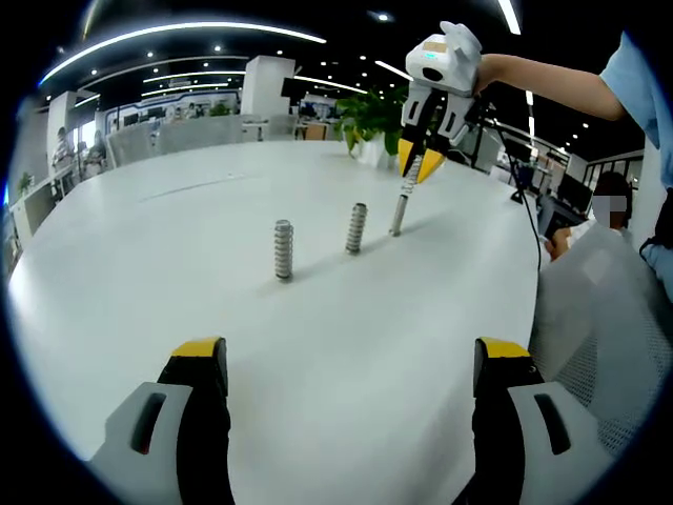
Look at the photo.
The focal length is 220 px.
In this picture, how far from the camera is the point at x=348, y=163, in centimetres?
71.4 centimetres.

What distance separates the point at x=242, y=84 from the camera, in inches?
163.0 inches.

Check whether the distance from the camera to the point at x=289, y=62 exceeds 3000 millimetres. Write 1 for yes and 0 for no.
1

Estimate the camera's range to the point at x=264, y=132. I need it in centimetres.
277.3 centimetres.

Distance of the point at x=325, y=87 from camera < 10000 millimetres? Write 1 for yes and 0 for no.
1

